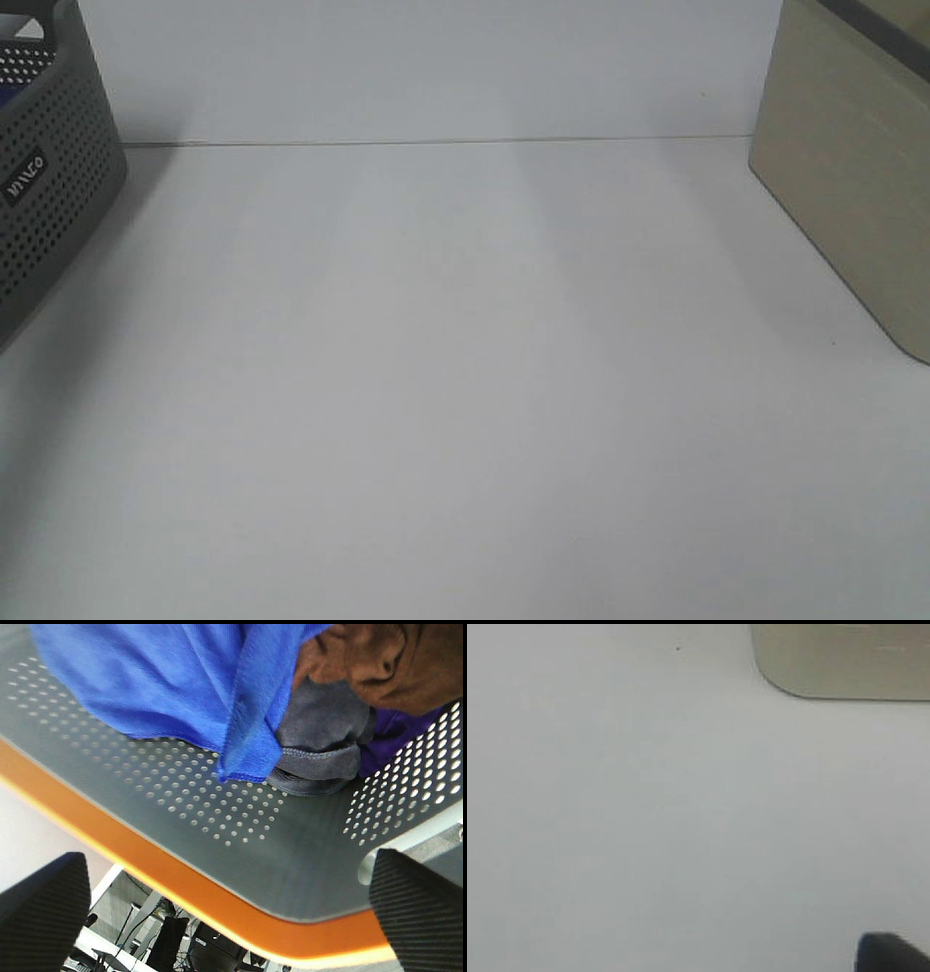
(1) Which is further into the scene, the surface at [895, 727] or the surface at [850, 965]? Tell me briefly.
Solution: Looks like the surface at [895, 727].
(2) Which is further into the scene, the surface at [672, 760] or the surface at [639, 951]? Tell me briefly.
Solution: Looks like the surface at [672, 760].
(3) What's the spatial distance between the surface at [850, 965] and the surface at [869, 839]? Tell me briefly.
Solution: About 7.1 centimetres.
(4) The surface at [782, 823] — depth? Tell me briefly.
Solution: Somewhere near 39.8 centimetres.
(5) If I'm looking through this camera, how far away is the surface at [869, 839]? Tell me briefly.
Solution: Depth: 40.0 centimetres.
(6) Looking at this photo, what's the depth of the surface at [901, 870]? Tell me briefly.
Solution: Depth: 39.3 centimetres.
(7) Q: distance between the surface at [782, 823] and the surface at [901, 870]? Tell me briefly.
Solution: Roughly 6.3 centimetres in a straight line.
